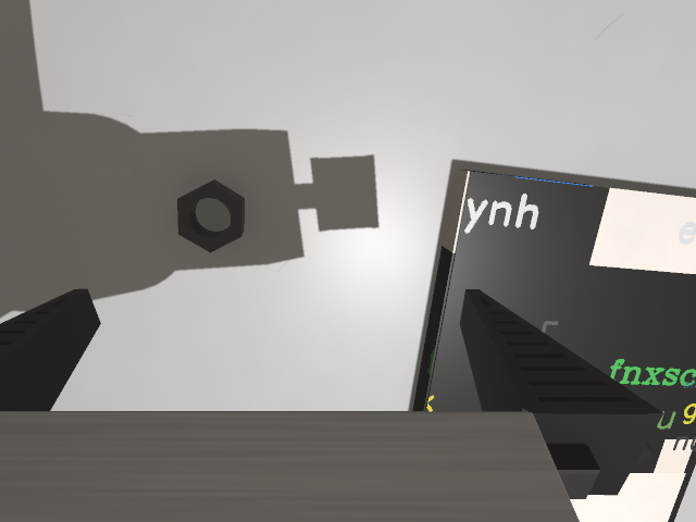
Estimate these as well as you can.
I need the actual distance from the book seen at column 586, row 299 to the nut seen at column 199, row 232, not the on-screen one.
18.5 cm
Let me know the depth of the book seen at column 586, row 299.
21.4 cm
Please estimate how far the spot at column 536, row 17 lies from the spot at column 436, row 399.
18.1 cm
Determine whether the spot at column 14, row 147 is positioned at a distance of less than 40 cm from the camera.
yes
